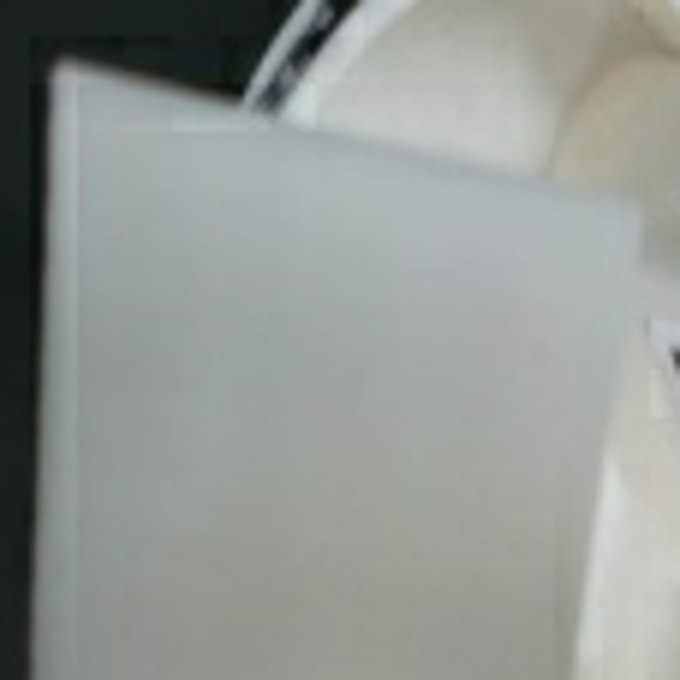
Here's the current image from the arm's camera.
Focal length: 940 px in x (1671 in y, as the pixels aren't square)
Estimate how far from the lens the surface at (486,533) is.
roughly 6.1 centimetres
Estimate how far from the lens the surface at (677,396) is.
roughly 12.3 centimetres
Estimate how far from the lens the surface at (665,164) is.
roughly 12.5 centimetres
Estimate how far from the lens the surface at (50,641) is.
roughly 6.2 centimetres
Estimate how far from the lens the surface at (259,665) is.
roughly 6.2 centimetres
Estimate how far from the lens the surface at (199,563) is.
roughly 6.1 centimetres
